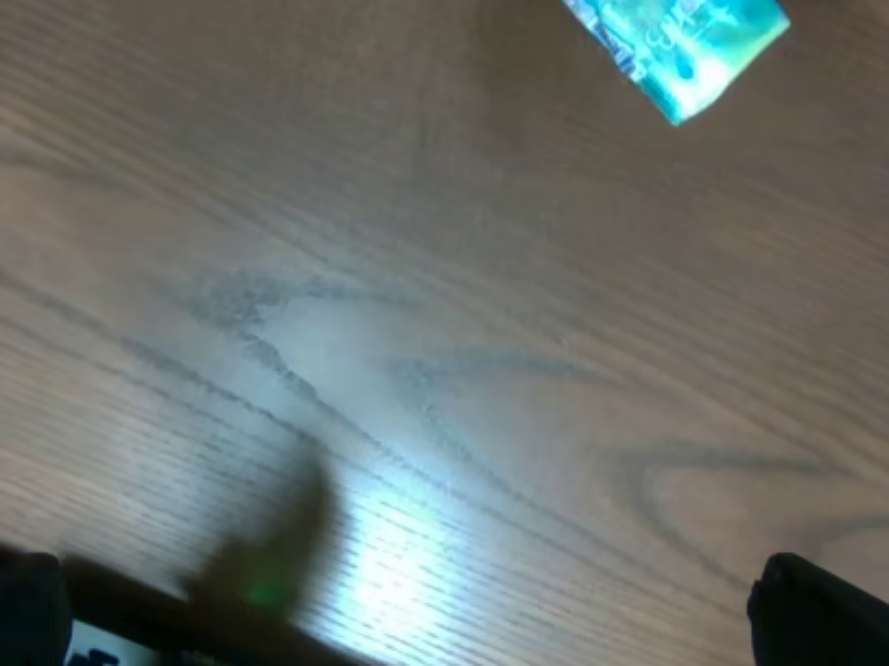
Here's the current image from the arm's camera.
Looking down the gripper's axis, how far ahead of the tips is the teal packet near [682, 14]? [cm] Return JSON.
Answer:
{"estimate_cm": 22.6}
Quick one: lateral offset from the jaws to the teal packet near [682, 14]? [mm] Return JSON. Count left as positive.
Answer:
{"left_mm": -107}
